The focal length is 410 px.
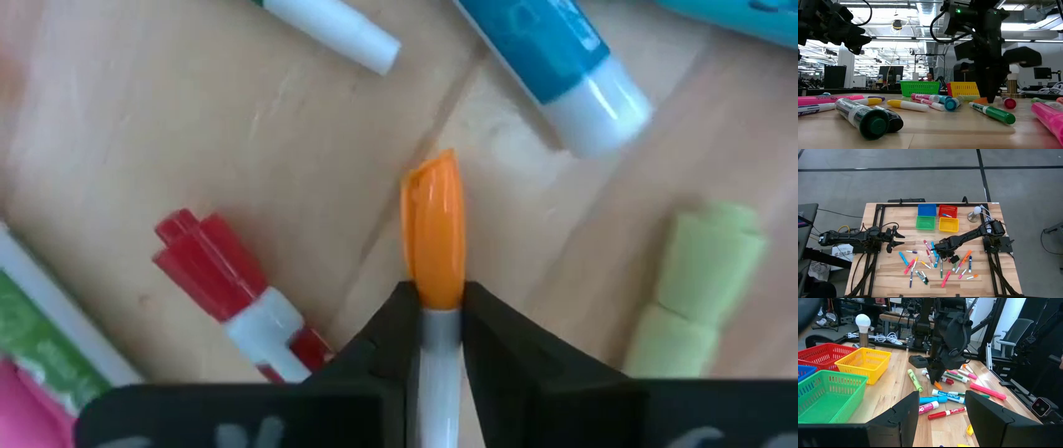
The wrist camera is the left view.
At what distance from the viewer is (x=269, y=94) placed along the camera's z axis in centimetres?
10.1

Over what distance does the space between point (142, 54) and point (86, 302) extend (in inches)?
2.82

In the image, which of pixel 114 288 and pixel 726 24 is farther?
pixel 114 288

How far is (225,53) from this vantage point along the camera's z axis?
0.098 meters

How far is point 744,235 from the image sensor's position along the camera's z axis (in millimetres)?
94

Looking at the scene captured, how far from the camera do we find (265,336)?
102 mm

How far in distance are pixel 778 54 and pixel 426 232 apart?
0.097 metres

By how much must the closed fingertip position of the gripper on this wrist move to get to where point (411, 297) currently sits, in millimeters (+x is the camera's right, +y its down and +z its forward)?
(-8, -2, -14)

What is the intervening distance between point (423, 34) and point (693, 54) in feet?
0.218

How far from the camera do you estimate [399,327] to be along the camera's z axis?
77 millimetres

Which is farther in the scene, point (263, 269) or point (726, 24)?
point (263, 269)

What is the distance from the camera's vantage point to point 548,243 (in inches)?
4.38

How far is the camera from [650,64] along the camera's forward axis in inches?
3.89

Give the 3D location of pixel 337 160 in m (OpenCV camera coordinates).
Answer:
(-0.016, -0.017, 0.105)

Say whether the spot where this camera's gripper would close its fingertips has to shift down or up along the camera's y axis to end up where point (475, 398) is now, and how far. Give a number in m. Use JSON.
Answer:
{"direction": "down", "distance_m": 0.020}

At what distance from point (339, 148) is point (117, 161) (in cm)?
5.8

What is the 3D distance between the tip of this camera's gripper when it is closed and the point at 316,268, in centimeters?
3.5

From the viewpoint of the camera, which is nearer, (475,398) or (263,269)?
(475,398)

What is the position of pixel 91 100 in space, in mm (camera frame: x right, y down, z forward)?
(-77, -32, 101)

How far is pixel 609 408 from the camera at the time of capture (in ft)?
0.135

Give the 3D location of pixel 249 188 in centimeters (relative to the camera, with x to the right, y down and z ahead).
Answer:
(-4.0, -1.0, 10.7)

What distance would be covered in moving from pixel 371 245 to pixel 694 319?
8.4 centimetres

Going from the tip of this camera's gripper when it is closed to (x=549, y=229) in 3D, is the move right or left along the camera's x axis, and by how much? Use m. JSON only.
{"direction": "right", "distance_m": 0.030}

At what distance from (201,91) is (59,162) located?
4.3 cm

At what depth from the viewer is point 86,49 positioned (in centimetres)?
9.8
